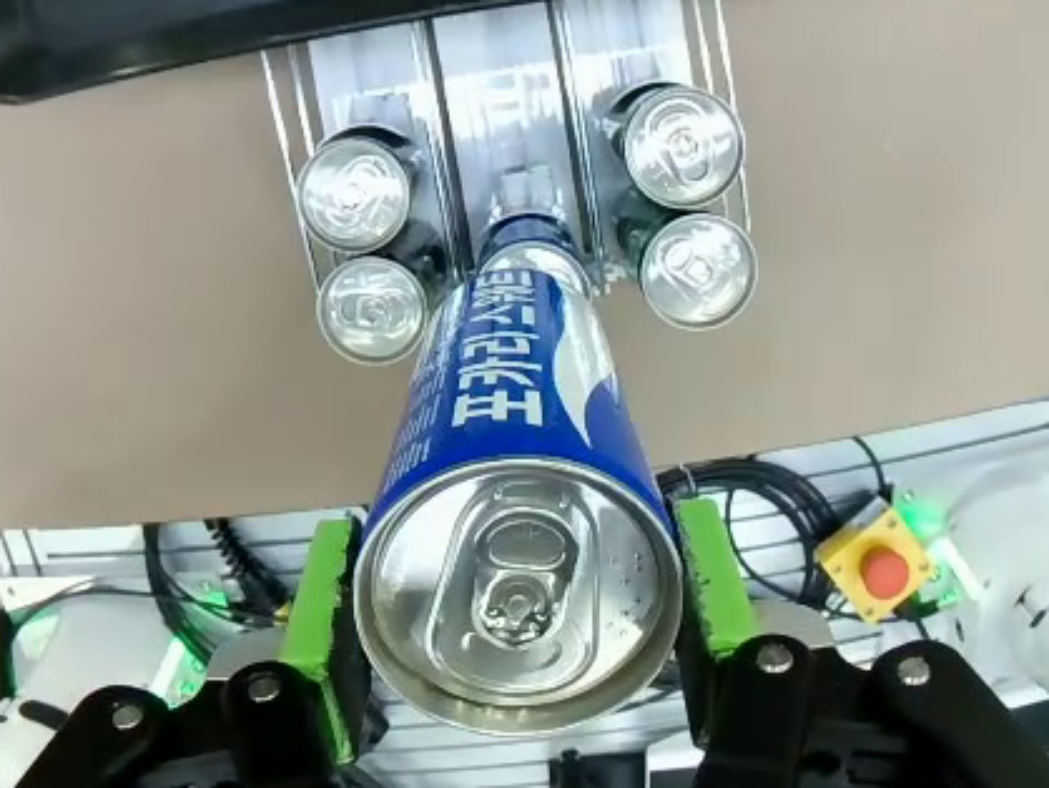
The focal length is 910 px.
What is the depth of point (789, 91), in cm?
49.5
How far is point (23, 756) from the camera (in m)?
0.559
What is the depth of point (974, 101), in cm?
48.6
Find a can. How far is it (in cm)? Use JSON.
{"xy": [676, 136], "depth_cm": 37.1}
